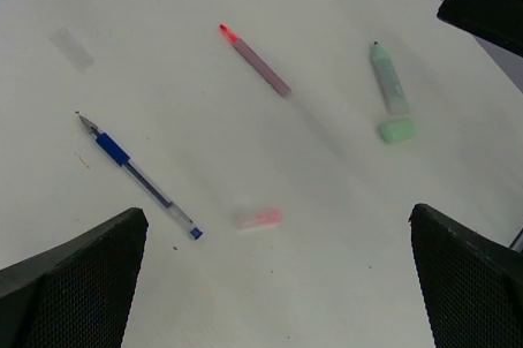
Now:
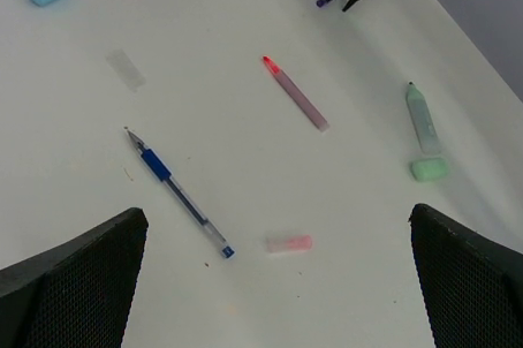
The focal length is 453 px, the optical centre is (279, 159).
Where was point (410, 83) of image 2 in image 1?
[375, 43]
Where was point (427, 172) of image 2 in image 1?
[397, 133]
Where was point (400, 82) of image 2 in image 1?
[363, 41]
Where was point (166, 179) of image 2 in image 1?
[125, 163]
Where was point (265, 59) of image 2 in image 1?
[222, 28]
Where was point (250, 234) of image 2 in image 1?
[218, 212]
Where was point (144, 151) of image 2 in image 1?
[99, 135]
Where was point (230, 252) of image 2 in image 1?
[199, 234]
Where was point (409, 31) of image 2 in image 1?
out of view
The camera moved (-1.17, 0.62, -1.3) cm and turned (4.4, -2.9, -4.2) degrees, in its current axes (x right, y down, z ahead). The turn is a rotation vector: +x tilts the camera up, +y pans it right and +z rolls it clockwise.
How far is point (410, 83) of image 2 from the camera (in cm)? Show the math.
Same point in image 1: (375, 43)
Lens distortion: small
Corrected for the turn = (375, 43) rotated by (-4.4, 2.9, 4.2) degrees = (404, 86)
Shift in x = 404 - 410 = -6 px, too small to triangulate
Depth ≈ 57.6 cm
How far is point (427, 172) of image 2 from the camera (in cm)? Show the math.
Same point in image 1: (397, 133)
Lens distortion: small
Corrected for the turn = (397, 133) rotated by (-4.4, 2.9, 4.2) degrees = (422, 177)
Shift in x = 422 - 427 = -5 px, too small to triangulate
Depth ≈ 49.8 cm
